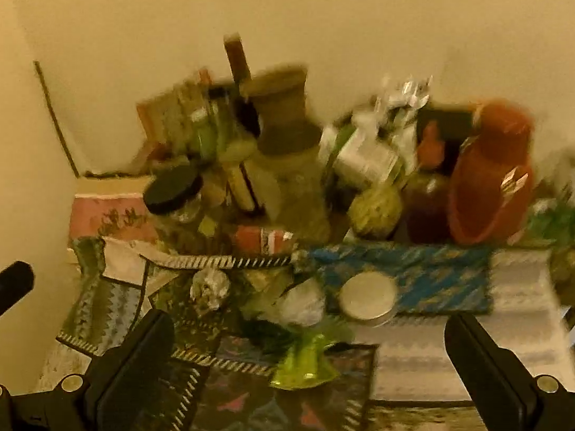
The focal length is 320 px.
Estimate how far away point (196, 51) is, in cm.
58.2
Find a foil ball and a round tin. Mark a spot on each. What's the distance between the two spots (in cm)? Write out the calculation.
Foil ball: pixel (211, 290), depth ≈ 40.0 cm
Round tin: pixel (368, 297), depth ≈ 37.2 cm
Gap across the image ≈ 19.6 cm
Depth gap = 40.0 - 37.2 = 2.8 cm
Straight-line distance = sqrt(gap across the image^2 + depth gap^2) = sqrt(19.6^2 + 2.8^2) = 19.8 cm
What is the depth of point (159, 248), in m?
0.46
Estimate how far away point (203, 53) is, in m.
0.58
